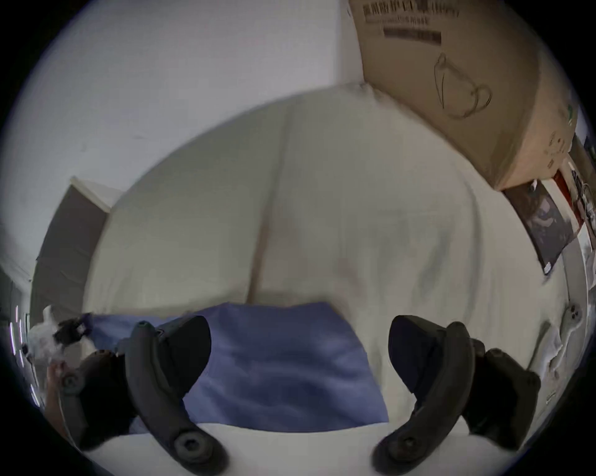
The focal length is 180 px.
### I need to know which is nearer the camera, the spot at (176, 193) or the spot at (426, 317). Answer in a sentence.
The spot at (426, 317) is in front.

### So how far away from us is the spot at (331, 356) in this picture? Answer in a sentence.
It's 133 millimetres away.

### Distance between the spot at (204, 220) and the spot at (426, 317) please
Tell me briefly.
~316 millimetres

